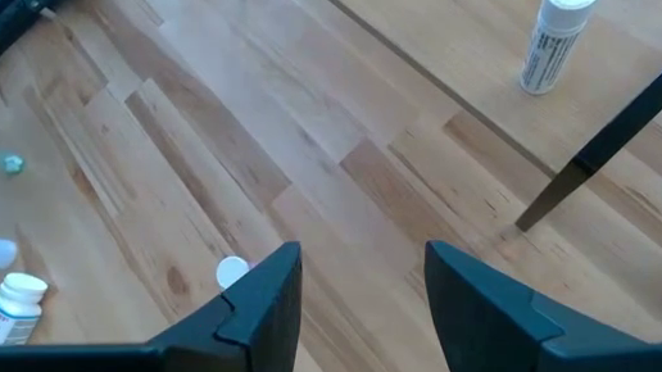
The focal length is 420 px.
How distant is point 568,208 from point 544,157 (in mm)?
159

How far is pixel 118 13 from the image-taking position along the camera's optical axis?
1.746 feet

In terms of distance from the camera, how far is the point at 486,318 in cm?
7.3

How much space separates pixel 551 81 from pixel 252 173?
0.291 meters

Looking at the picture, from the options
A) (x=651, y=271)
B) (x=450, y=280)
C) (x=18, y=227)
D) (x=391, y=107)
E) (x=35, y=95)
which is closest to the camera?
(x=450, y=280)

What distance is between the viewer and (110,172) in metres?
0.470

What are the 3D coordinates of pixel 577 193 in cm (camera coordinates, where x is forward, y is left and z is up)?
(34.2, -20.4, -0.6)

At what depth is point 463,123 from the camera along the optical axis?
0.381 metres

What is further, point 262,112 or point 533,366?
point 262,112

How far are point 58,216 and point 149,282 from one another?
0.153 metres

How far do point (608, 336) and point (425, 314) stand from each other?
0.303 meters

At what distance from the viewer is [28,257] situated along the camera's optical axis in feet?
1.538

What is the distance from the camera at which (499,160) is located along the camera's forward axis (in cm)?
36.4

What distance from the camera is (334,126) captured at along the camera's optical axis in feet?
1.353

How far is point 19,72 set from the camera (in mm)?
554

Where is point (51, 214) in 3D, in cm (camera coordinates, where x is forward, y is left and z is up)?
(47.6, 32.4, -3.3)

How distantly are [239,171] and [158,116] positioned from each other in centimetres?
13.0

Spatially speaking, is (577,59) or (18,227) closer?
(577,59)

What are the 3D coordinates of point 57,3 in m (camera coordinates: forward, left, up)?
(0.568, 0.379, 0.253)

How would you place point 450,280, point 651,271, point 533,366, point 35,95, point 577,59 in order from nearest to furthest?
1. point 533,366
2. point 450,280
3. point 577,59
4. point 651,271
5. point 35,95

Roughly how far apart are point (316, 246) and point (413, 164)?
11.8cm

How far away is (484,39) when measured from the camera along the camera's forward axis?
235 millimetres

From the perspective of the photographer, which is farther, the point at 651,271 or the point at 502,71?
the point at 651,271
